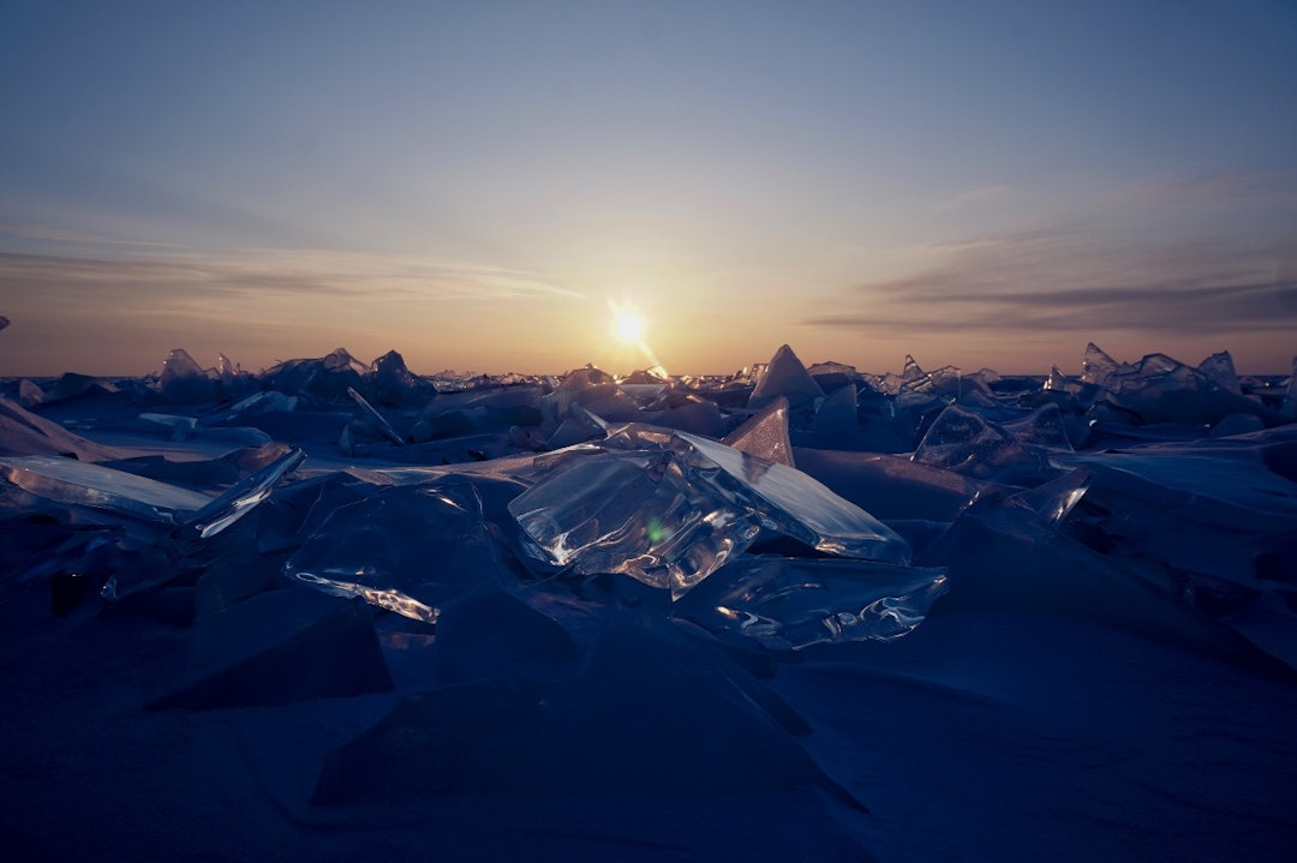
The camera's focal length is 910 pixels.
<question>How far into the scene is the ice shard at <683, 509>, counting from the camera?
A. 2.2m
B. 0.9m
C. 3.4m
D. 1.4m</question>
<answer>A. 2.2m</answer>
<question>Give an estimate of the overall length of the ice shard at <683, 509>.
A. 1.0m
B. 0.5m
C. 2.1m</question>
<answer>A. 1.0m</answer>
